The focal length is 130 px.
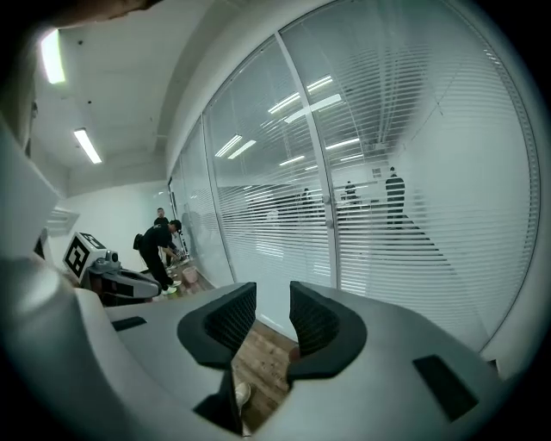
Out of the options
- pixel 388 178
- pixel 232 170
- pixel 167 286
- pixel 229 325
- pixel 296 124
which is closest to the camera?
pixel 229 325

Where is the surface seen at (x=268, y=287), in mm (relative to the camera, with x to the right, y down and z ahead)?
(-52, 588, 1029)

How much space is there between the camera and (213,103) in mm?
1019

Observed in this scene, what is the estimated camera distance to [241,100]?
785mm

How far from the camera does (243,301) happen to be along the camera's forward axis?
8.4 cm

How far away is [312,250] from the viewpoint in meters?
0.698

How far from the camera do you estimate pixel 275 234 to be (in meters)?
0.846

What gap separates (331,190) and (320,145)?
22.3cm

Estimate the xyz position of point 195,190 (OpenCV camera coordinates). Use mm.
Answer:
(-1096, -387, 1633)

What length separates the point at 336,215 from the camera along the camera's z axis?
22.74 inches

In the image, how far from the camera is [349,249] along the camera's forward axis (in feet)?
1.856

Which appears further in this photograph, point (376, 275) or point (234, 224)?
point (234, 224)

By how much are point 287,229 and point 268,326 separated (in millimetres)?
1278

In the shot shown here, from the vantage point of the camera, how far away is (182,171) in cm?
193.2

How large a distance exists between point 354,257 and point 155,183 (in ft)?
15.120

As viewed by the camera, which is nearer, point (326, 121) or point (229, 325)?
point (229, 325)

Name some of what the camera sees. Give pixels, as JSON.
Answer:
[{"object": "person", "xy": [158, 245]}]

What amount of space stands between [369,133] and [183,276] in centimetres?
369.6
